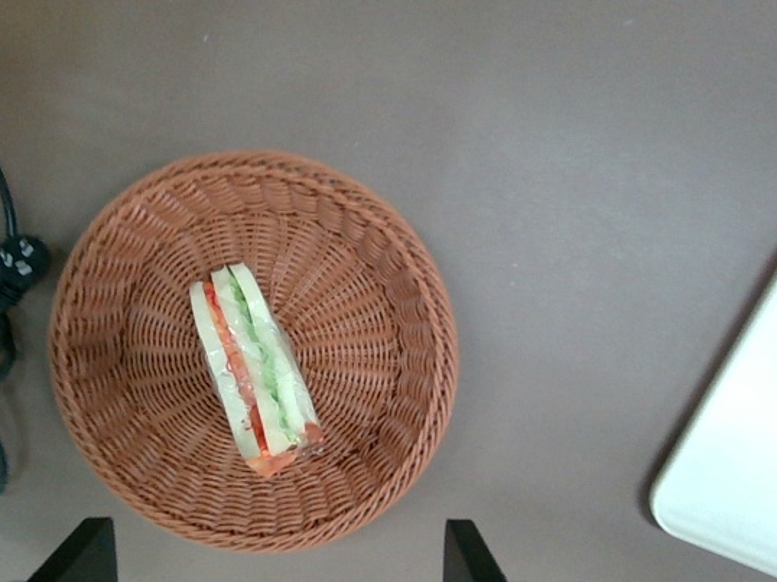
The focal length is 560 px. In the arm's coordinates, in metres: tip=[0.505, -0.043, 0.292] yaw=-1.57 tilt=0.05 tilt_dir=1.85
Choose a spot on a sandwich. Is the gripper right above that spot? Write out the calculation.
Sandwich: at (253, 374)
Where the gripper would land: (324, 353)
Gap right in the picture ~ -0.042 m
Gap up in the picture ~ 0.001 m
Picture right, in the arm's axes = (cos(yaw), sin(yaw)) = (cos(-1.57), sin(-1.57)) = (0.001, -1.000)
Picture up, in the arm's axes = (-sin(yaw), cos(yaw)) = (1.000, 0.001)
Move = gap right * picture right + gap up * picture up = -0.042 * (0.001, -1.000) + 0.001 * (1.000, 0.001) = (0.001, 0.042) m
Goal = tip + move = (0.505, -0.043) + (0.001, 0.042) = (0.506, -0.001) m
Length of the move = sqrt(0.001**2 + 0.042**2) = 0.042 m
Lined up (within 0.02 m)? 0.042 >= 0.02, so no
